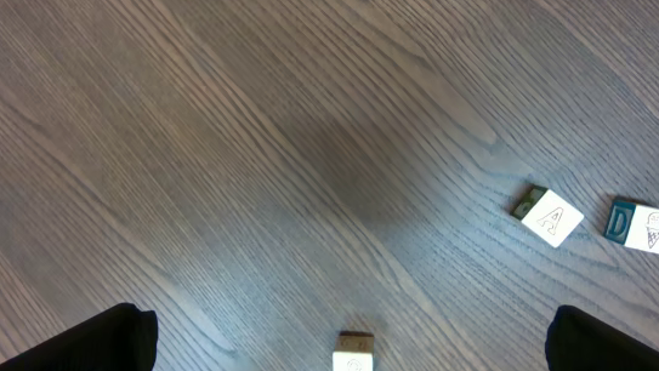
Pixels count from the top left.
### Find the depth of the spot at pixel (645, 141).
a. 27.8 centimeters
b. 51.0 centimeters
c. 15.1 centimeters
a. 27.8 centimeters

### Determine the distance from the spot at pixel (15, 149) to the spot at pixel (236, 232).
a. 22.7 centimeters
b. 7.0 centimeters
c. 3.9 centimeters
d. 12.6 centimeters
a. 22.7 centimeters

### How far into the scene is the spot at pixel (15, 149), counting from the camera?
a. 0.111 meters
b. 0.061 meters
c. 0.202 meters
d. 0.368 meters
d. 0.368 meters

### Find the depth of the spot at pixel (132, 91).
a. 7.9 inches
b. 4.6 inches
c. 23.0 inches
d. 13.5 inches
d. 13.5 inches

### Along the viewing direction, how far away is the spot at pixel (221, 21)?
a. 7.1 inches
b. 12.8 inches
b. 12.8 inches

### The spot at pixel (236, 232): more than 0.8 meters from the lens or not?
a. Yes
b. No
b. No

